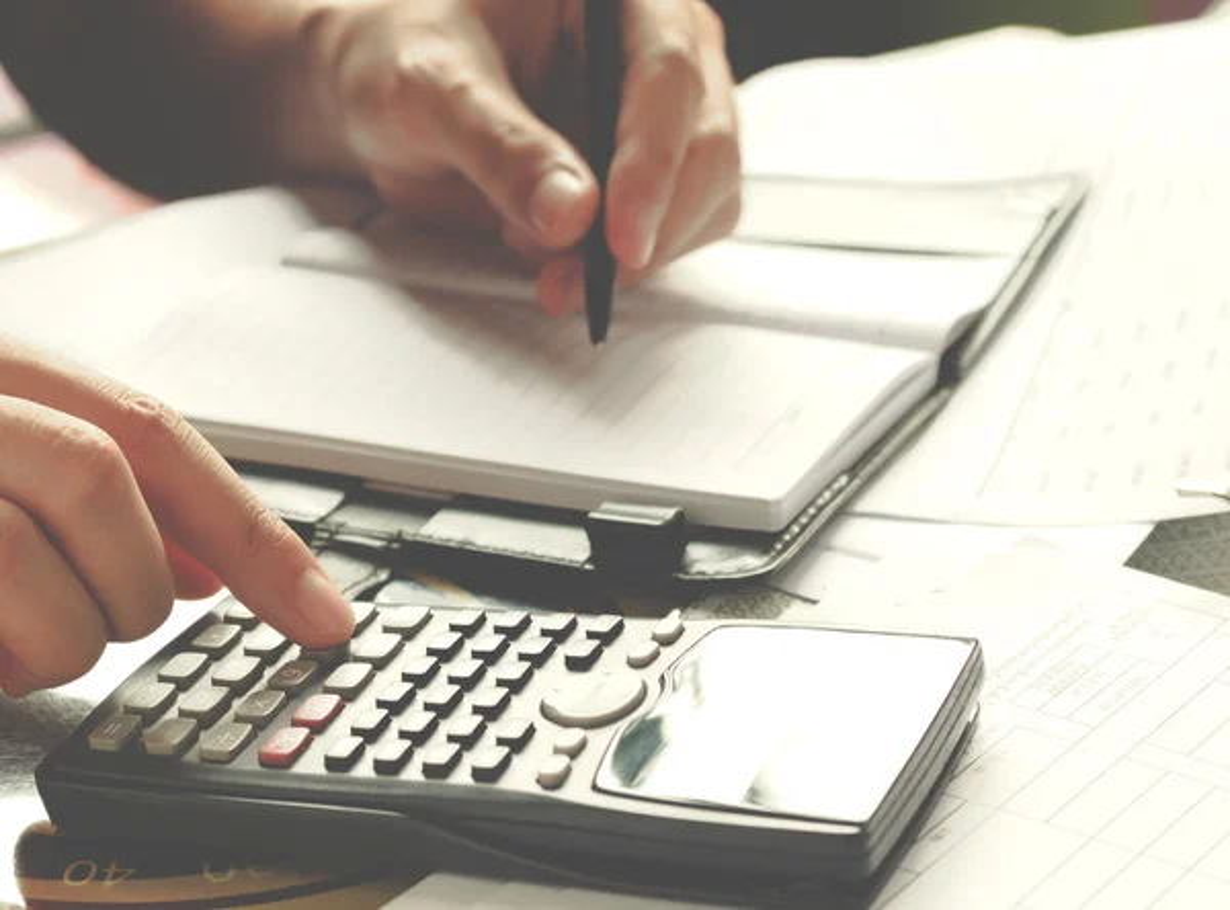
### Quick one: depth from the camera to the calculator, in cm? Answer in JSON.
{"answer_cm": 36.0}

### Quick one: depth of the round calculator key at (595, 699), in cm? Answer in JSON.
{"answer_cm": 36.6}

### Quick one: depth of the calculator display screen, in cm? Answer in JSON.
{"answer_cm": 35.1}

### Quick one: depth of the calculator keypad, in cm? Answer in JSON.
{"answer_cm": 37.3}

